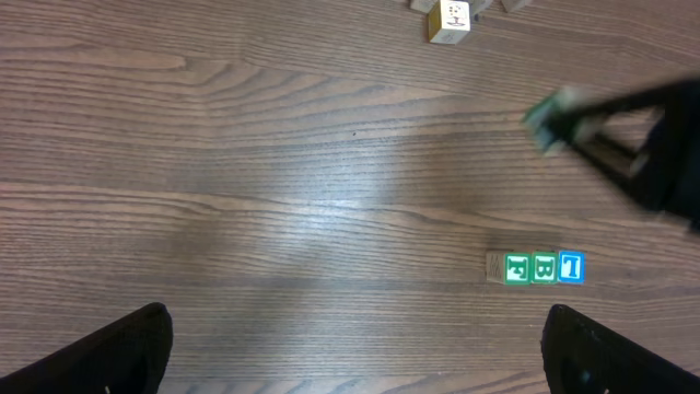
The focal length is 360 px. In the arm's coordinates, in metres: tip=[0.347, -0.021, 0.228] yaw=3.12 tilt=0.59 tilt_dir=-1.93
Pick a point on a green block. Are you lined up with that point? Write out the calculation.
Green block: at (516, 269)
Where the gripper would land: (293, 257)
Gap right in the image ~ 0.208 m
Gap up in the image ~ -0.010 m
Image right, in the arm's axes = (cos(yaw), sin(yaw)) = (cos(3.12), sin(3.12)) = (-1.000, 0.022)
Image up, in the arm's axes = (-sin(yaw), cos(yaw)) = (-0.022, -1.000)
Move = gap right * image right + gap up * image up = 0.208 * (-1.000, 0.022) + (-0.010) * (-0.022, -1.000) = (-0.208, 0.015) m
New position = tip + move = (0.347, -0.021) + (-0.208, 0.015) = (0.139, -0.006) m
Length of the move = sqrt((-0.208)**2 + 0.015**2) = 0.209 m
Lined up (within 0.02 m)? 0.209 >= 0.02, so no
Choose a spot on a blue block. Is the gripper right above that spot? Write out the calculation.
Blue block: at (572, 258)
Where the gripper would land: (293, 257)
Gap right in the image ~ 0.264 m
Gap up in the image ~ 0.002 m
Image right, in the arm's axes = (cos(yaw), sin(yaw)) = (cos(3.12), sin(3.12)) = (-1.000, 0.022)
Image up, in the arm's axes = (-sin(yaw), cos(yaw)) = (-0.022, -1.000)
Move = gap right * image right + gap up * image up = 0.264 * (-1.000, 0.022) + 0.002 * (-0.022, -1.000) = (-0.264, 0.004) m
New position = tip + move = (0.347, -0.021) + (-0.264, 0.004) = (0.083, -0.017) m
Length of the move = sqrt((-0.264)**2 + 0.004**2) = 0.264 m
Lined up (within 0.02 m)? 0.264 >= 0.02, so no
